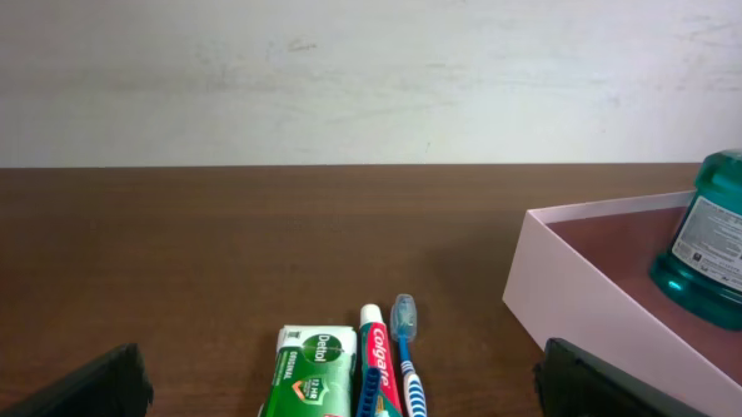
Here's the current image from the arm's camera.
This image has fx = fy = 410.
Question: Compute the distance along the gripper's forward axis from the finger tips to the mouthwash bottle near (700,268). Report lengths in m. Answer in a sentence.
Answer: The approach depth from the fingertips to the mouthwash bottle near (700,268) is about 0.207 m.

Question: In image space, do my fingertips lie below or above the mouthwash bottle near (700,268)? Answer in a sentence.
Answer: In the picture, the fingertips are below the mouthwash bottle near (700,268).

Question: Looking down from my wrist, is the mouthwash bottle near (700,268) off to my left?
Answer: No.

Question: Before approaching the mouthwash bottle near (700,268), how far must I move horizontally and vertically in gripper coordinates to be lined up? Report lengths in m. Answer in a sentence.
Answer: The in-plane displacement from the gripper axis to the mouthwash bottle near (700,268) amounts to 0.289 m to the right and 0.109 m down.

